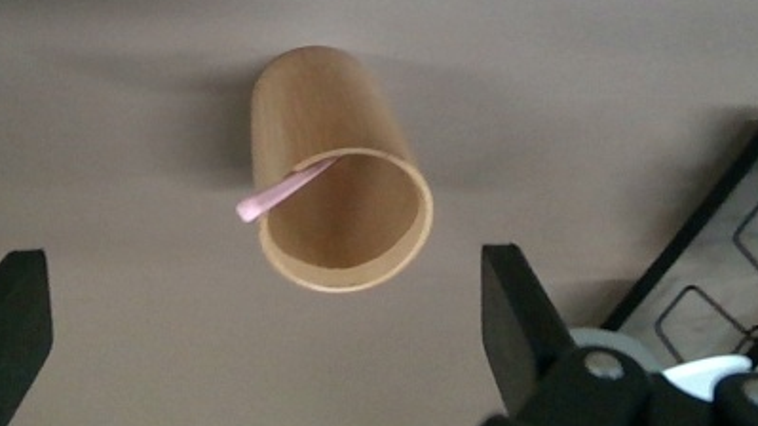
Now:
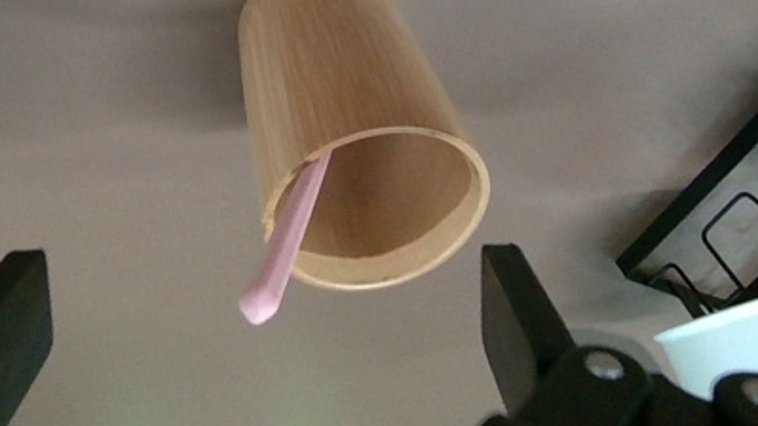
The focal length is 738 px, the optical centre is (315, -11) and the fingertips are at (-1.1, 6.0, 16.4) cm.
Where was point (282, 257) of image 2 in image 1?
[266, 206]
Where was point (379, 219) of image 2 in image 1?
[350, 243]
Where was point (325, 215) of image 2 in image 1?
[308, 236]
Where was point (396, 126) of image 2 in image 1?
[359, 148]
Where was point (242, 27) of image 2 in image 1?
[254, 96]
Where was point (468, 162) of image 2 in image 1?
[415, 186]
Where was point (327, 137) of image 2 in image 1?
[309, 154]
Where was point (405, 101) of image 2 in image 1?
[369, 135]
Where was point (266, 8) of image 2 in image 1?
[273, 80]
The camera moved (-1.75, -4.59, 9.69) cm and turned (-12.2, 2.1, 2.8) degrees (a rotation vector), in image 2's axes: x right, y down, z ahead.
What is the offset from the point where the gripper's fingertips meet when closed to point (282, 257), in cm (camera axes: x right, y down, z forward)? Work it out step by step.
Match in image 1: (266, 206)
Lens distortion: small
With the camera's turn undone = (266, 206) rotated by (12.2, -2.1, -2.8) degrees = (248, 46)
Shift in y = 46 - 257 = -211 px
Pixels from centre = 46 - (-11) = 57 px
Depth = (focal length * move down - pixels from centre * move ahead) / shift = (738 * (-4.59) - 57 * 9.69) / (-211) = (-3387.42 - 552.33) / (-211) = -3939.75 / (-211) = 18.7 cm
Right of the camera = (x - centre x) * depth / focal length = (282 - 315) * 18.7 / 738 = -0.8 cm
Down from the camera = (y - centre y) * depth / focal length = (257 - (-11)) * 18.7 / 738 = 6.8 cm
From the fingertips = (right, down, depth) - fingertips = (-0.8, 6.8, 18.7) - (-1.1, 6.0, 16.4) = (0.3, 0.8, 2.3) cm
Between the fingers? no
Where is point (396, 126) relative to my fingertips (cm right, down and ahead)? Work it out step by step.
Match in image 1: (359, 148)
Lens distortion: small
With the camera's turn undone = (359, 148) rotated by (12.2, -2.1, -2.8) degrees = (335, -13)
Shift in y = -13 - 126 = -139 px
Pixels from centre = -13 - (-11) = -2 px
Depth = (focal length * move down - pixels from centre * move ahead) / shift = (738 * (-4.59) - (-2) * 9.69) / (-139) = (-3387.42 - (-19.38)) / (-139) = -3368.04 / (-139) = 24.2 cm
Right of the camera = (x - centre x) * depth / focal length = (396 - 315) * 24.2 / 738 = 2.7 cm
Down from the camera = (y - centre y) * depth / focal length = (126 - (-11)) * 24.2 / 738 = 4.5 cm
From the fingertips = (right, down, depth) - fingertips = (2.7, 4.5, 24.2) - (-1.1, 6.0, 16.4) = (3.8, -1.5, 7.8) cm
Between the fingers? no
